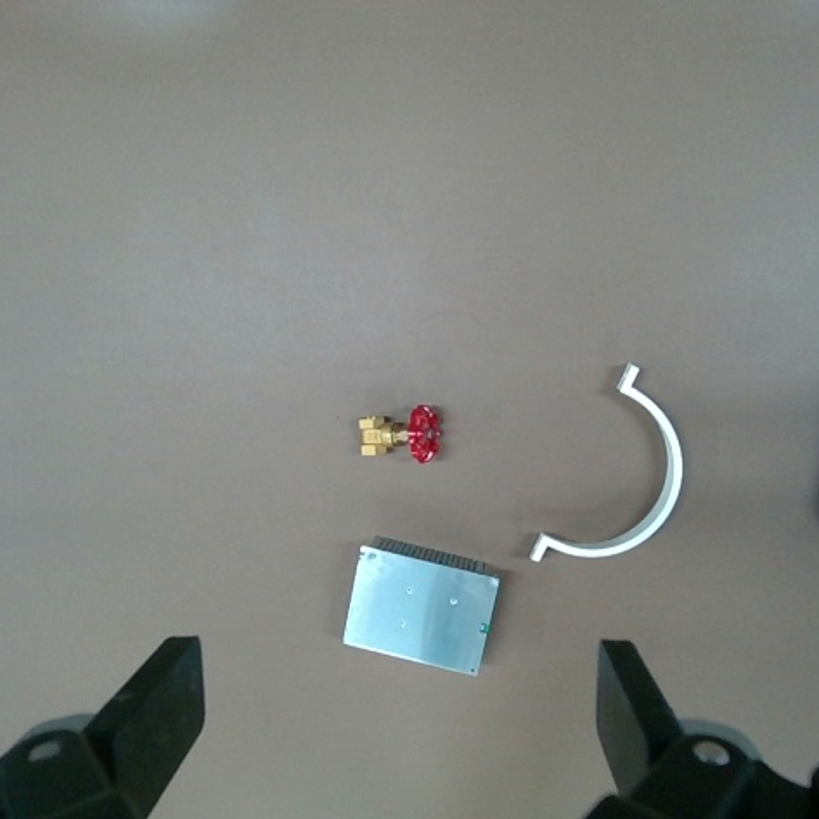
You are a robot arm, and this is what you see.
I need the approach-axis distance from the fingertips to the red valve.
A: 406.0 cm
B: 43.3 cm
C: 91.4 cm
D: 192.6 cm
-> B
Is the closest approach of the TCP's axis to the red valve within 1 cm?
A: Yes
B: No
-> B
